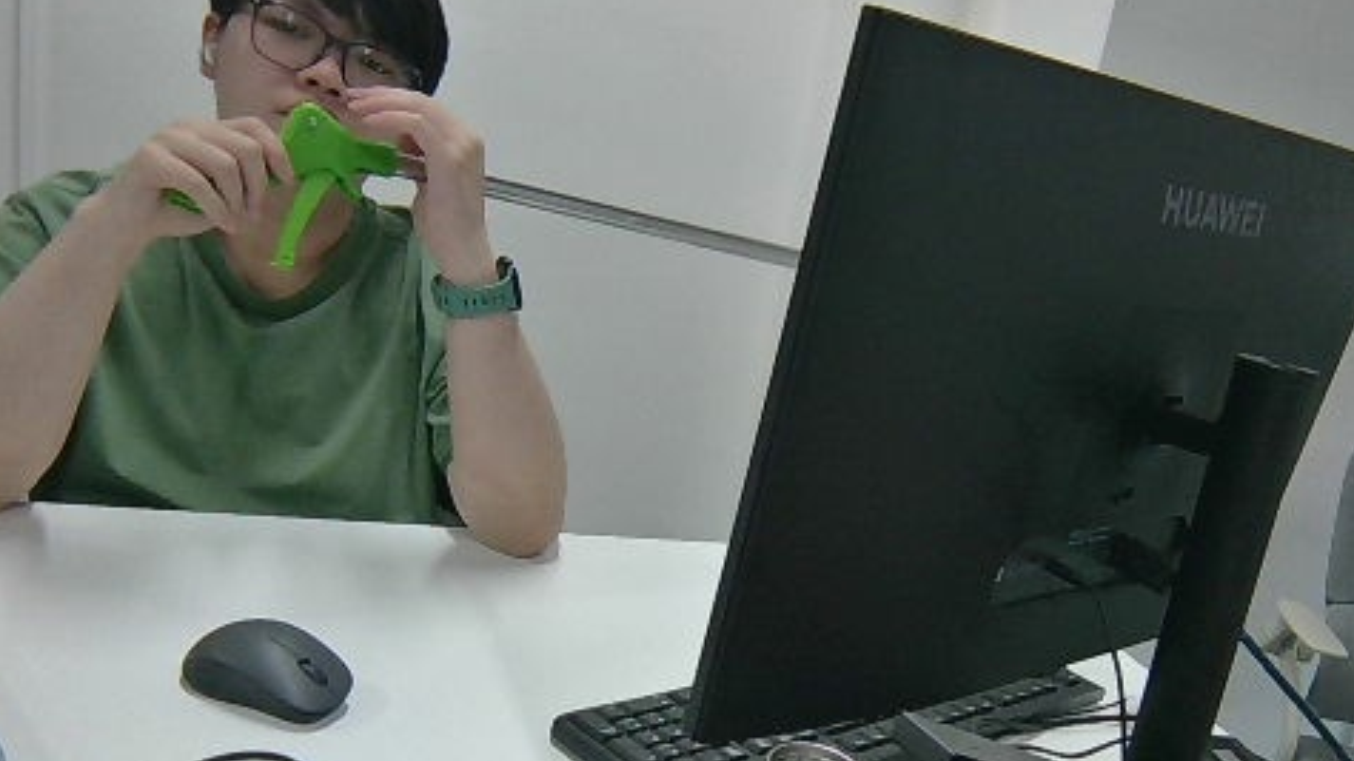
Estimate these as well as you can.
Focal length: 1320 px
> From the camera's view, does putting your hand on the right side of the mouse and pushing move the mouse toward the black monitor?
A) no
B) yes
A
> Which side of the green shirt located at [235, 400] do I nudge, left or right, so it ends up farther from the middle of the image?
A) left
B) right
B
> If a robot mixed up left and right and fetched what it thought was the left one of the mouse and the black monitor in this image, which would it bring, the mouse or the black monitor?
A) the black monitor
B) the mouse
A
